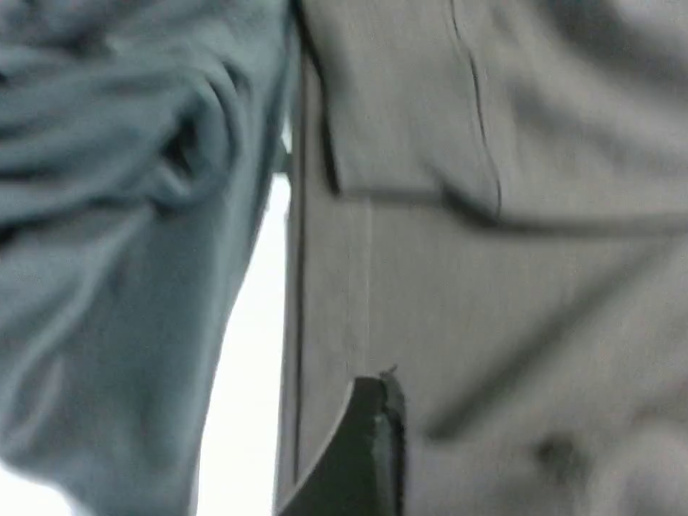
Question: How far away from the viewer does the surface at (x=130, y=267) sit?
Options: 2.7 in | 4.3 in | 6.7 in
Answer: 6.7 in

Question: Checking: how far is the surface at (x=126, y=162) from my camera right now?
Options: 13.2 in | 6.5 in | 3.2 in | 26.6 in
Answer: 6.5 in

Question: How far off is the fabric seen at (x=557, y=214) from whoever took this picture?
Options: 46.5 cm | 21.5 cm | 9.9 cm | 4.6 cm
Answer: 21.5 cm

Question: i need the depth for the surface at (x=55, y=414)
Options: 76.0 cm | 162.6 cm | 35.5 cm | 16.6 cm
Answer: 16.6 cm

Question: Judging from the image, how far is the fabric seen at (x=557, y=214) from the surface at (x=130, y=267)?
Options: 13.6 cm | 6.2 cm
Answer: 13.6 cm

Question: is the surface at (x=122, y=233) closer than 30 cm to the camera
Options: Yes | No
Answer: Yes

